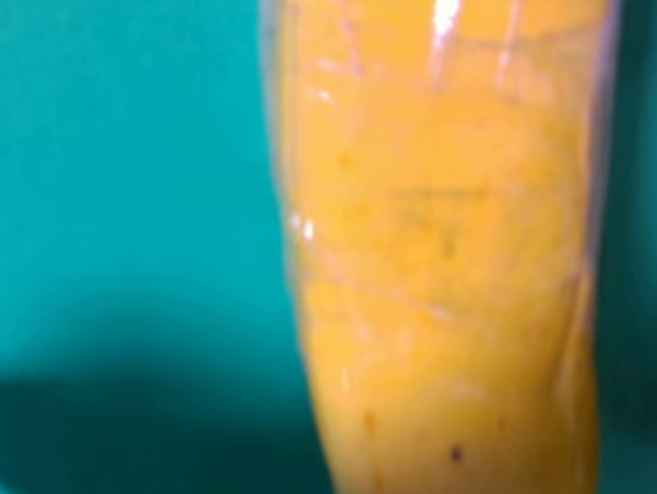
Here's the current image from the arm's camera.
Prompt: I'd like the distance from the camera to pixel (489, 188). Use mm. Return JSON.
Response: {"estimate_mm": 100}

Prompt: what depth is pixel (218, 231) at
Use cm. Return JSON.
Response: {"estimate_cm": 12.0}

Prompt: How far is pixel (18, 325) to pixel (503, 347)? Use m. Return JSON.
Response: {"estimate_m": 0.066}

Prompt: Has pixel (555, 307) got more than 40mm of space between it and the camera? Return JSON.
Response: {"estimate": true}

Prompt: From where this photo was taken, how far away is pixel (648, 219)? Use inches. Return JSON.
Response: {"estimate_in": 4.7}

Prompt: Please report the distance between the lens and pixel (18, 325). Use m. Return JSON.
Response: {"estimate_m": 0.126}

